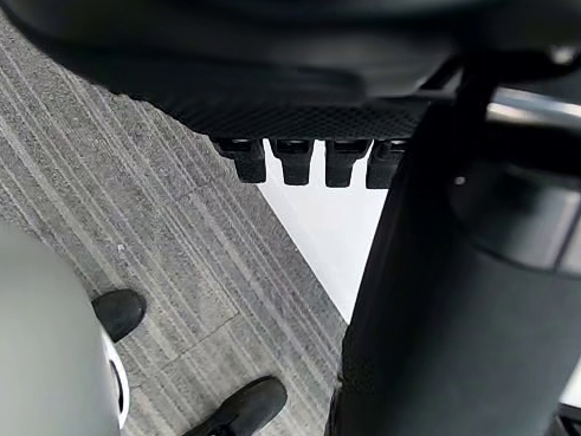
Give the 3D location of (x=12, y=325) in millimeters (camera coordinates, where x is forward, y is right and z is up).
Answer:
(142, -107, -42)

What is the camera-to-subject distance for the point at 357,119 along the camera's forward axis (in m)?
0.076

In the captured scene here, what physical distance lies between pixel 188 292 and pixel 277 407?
0.241 meters

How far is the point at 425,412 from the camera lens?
4.7cm

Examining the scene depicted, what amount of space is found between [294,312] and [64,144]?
446 millimetres

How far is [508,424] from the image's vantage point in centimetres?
4.5

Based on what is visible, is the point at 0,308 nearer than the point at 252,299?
Yes

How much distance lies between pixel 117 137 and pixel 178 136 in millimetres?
89

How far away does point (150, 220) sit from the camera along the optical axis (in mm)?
582

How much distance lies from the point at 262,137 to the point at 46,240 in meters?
0.569

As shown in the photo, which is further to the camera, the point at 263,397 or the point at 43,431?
the point at 263,397

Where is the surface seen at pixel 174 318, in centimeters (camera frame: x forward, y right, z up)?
(56.7, -18.2, -16.0)

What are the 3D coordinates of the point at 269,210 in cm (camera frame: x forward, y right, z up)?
(64.0, -3.6, 1.3)

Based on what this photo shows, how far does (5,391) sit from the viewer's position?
12.9cm

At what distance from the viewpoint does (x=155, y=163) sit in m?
0.598

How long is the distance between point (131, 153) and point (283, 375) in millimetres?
446

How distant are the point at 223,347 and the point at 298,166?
0.512m

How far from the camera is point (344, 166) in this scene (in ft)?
0.437

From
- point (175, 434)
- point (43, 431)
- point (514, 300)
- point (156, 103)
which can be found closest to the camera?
point (514, 300)

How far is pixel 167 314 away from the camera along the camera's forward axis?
565 millimetres

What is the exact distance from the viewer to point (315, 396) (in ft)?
2.003

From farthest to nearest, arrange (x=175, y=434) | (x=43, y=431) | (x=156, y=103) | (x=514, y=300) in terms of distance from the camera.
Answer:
1. (x=175, y=434)
2. (x=43, y=431)
3. (x=156, y=103)
4. (x=514, y=300)
